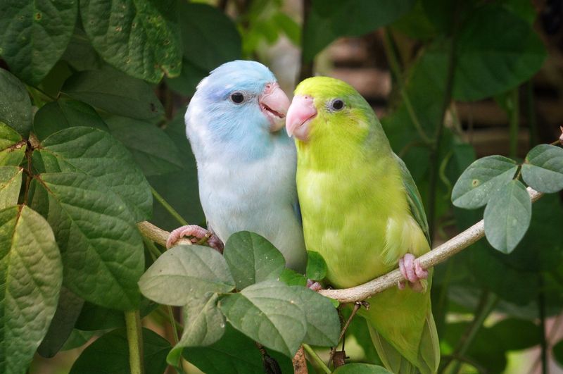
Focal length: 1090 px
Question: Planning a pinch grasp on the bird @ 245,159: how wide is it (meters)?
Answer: Approx. 0.033 meters

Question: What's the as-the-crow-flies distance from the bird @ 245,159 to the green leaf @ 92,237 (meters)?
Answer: Approx. 0.073 meters

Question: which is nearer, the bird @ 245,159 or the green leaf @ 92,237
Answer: The green leaf

